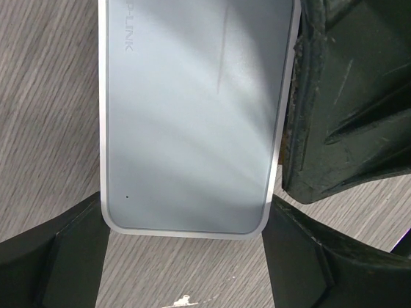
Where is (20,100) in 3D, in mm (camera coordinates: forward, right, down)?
(138, -83, -24)

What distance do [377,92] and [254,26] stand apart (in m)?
0.046

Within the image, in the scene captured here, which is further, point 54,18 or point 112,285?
point 112,285

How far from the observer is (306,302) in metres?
0.090

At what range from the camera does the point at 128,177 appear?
124 millimetres

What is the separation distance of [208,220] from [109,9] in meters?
0.088

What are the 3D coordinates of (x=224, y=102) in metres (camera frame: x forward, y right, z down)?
(0.118, 0.007, -0.019)

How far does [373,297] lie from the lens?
0.058 meters

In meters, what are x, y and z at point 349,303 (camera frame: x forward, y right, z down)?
(0.067, 0.030, 0.031)

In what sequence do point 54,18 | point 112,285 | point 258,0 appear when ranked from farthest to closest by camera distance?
1. point 112,285
2. point 54,18
3. point 258,0

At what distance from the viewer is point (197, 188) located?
0.127 m

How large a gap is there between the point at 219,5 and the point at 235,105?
0.035m

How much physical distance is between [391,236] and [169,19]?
0.597 ft

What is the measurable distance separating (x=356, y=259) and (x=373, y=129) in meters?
0.050

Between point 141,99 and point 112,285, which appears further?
point 112,285

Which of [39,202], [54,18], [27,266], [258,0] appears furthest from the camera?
[39,202]

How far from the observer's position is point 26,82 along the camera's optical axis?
0.136 meters

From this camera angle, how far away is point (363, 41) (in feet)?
0.277

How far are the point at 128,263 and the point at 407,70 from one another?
155mm

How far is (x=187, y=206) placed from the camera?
0.423 ft

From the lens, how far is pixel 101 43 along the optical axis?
0.111 m

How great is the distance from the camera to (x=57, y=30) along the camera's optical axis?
0.132 metres

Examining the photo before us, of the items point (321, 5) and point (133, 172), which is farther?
point (133, 172)
